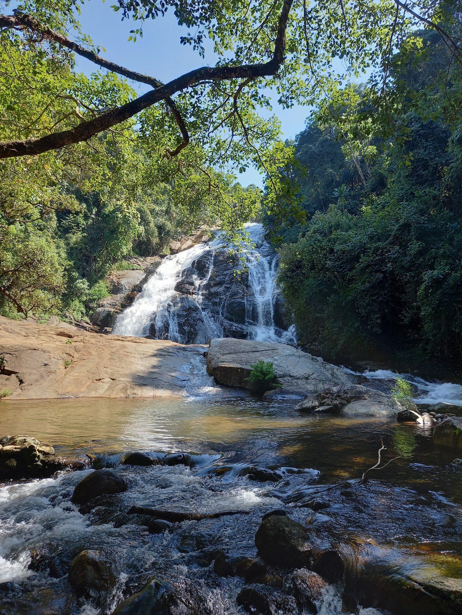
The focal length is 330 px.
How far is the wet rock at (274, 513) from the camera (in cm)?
324.6
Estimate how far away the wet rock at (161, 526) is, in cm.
334.6
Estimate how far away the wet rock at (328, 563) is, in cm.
254.7
